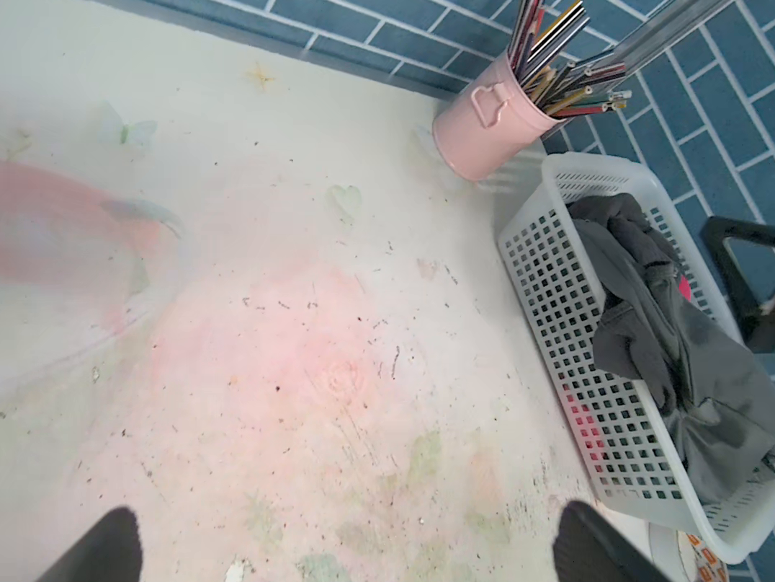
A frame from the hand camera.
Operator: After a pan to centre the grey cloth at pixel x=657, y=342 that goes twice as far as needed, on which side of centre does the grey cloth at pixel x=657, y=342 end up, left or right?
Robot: Left
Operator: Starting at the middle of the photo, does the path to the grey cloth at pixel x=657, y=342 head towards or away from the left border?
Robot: Away from
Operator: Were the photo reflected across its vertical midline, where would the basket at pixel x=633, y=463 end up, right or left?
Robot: Left
